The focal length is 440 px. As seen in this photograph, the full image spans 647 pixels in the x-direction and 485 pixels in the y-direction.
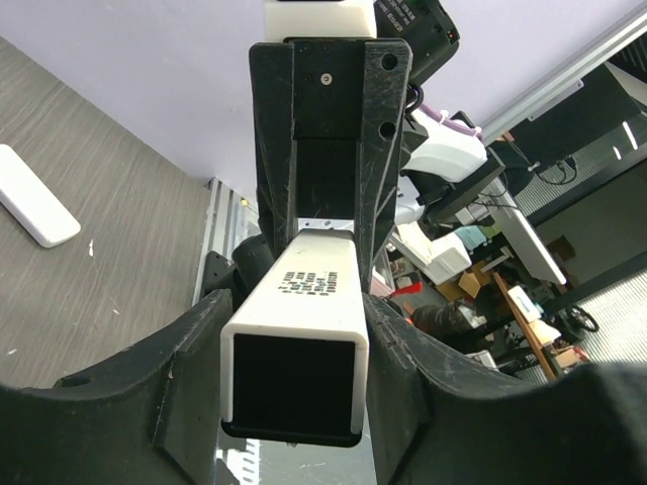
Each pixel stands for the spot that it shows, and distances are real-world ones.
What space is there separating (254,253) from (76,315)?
217 millimetres

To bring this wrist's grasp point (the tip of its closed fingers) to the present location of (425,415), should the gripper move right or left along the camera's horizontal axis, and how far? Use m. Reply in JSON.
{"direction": "right", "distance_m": 0.027}

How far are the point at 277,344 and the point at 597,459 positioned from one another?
6.0 cm

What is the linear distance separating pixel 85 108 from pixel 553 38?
779 mm

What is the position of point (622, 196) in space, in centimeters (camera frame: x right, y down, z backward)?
(289.4, -44.7, -436.6)

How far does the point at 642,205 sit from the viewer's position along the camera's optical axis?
165.85 inches

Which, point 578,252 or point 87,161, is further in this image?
point 578,252

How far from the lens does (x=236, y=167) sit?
838 mm

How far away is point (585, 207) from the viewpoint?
4558 millimetres

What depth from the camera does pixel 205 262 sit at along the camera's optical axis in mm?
679

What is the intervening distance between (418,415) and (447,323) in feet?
10.986

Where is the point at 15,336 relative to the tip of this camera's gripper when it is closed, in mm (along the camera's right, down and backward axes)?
(-281, 71, -247)

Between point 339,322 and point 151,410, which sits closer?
point 151,410

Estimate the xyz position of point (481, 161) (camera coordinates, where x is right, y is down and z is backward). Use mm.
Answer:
(186, -96, -525)

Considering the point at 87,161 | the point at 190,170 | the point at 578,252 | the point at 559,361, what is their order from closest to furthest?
1. the point at 87,161
2. the point at 190,170
3. the point at 559,361
4. the point at 578,252

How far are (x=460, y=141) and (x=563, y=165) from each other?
65.1cm

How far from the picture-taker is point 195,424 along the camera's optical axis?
0.309 feet

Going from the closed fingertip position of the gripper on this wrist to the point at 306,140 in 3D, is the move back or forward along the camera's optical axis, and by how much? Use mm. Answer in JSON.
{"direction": "forward", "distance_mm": 88}

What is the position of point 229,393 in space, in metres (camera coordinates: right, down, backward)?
(-0.019, 0.031, -0.088)

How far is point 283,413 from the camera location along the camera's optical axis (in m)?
0.088

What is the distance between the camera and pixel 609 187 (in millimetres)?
4495

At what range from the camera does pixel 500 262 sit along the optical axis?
4838 millimetres

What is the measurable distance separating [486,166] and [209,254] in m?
0.425

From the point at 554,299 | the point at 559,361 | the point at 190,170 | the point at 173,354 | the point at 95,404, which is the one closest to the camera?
the point at 95,404

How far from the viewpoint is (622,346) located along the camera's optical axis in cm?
341.8

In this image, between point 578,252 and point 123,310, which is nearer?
point 123,310

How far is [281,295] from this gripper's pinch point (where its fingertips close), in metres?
0.041
